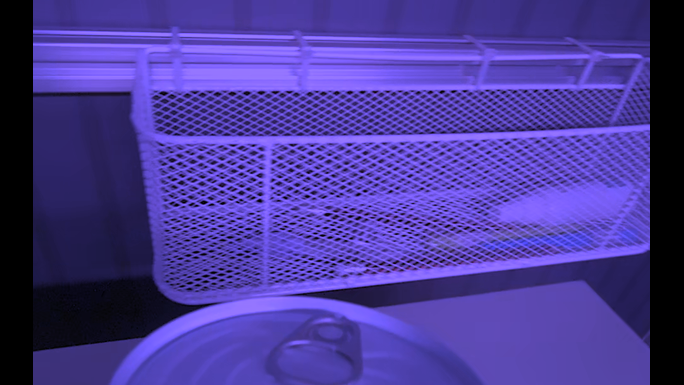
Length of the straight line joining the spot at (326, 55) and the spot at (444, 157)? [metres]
Close to 0.112m.
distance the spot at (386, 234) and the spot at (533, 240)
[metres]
About 0.128m apart.
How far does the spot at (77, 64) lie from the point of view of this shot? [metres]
Maybe 0.264m.
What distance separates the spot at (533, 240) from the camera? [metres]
It's roughly 0.340m from the lens.
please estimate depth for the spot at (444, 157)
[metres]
Roughly 0.252m from the viewpoint.
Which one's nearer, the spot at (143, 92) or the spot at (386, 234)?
the spot at (143, 92)
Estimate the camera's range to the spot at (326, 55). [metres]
0.306m.
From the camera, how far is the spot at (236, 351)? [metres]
That's 0.095m.
